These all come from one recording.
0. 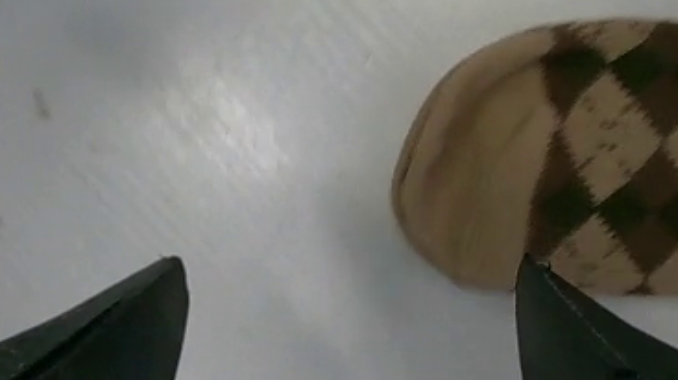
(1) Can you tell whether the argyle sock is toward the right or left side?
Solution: right
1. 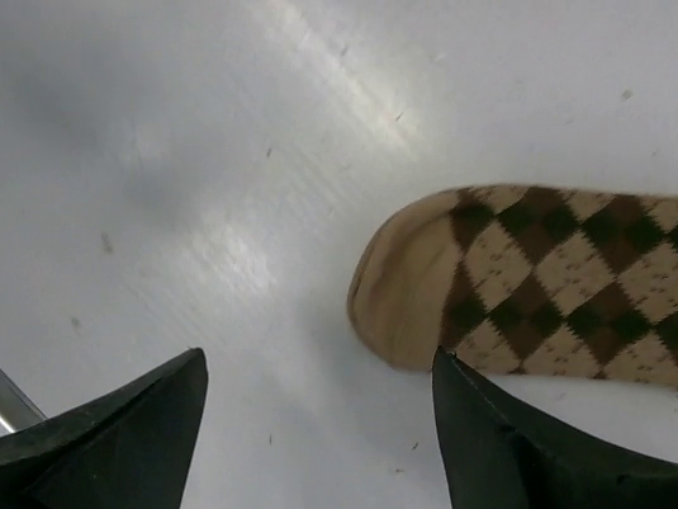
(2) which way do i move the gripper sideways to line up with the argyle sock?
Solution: right
